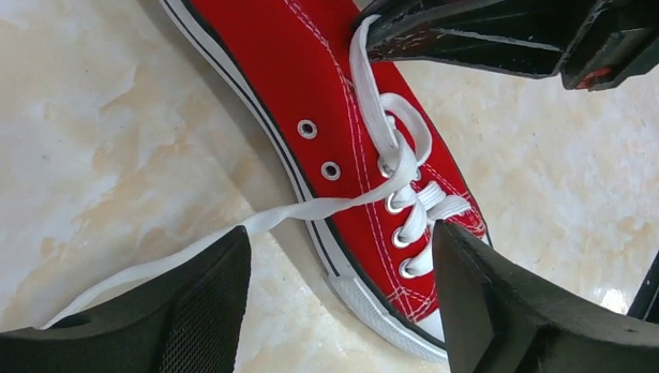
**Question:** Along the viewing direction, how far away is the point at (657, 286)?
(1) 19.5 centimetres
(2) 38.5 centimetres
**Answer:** (2) 38.5 centimetres

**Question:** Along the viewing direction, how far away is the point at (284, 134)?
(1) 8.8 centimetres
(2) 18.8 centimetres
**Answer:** (2) 18.8 centimetres

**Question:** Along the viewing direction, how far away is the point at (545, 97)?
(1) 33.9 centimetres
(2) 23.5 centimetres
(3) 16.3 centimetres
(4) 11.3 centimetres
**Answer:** (1) 33.9 centimetres

